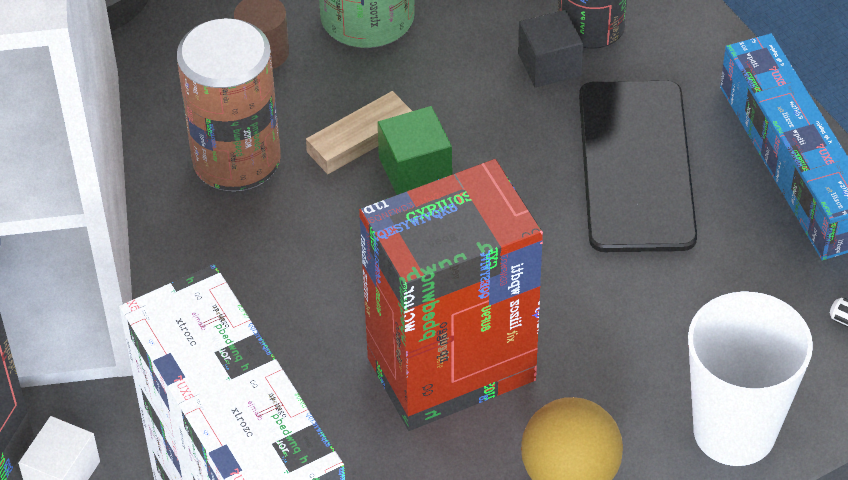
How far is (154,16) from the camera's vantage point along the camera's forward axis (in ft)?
5.779

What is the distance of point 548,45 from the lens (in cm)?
168.5

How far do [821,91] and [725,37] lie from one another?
3.273 ft

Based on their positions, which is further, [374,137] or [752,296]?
[374,137]

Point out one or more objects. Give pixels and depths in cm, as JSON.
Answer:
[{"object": "block", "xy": [414, 149], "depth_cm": 161.7}]

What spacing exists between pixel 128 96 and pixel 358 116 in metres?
0.181

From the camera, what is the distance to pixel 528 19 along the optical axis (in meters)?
1.702

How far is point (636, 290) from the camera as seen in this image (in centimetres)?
158.9

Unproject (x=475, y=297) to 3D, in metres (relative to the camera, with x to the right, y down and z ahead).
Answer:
(0.033, 0.037, 1.432)

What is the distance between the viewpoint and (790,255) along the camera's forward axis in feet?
5.269

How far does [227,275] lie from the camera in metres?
1.602

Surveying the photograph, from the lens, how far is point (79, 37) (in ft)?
4.467

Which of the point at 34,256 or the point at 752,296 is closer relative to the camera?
the point at 752,296

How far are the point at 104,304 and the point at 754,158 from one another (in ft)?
1.649

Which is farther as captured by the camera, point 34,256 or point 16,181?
point 34,256

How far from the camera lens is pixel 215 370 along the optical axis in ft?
4.224

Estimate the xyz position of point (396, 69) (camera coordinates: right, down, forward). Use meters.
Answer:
(-0.021, -0.131, 1.723)

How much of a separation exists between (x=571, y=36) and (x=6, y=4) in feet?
1.752
